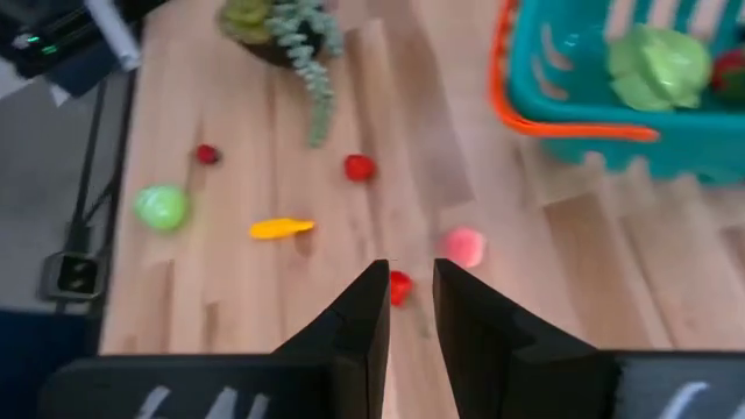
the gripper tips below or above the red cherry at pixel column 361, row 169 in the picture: below
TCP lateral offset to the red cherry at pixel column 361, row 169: 3 centimeters to the left
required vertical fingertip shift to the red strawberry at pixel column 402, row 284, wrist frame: 9 centimeters down
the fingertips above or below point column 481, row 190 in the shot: below
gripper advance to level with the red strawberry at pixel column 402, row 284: 14 centimeters
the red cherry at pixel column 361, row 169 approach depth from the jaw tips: 22 centimeters
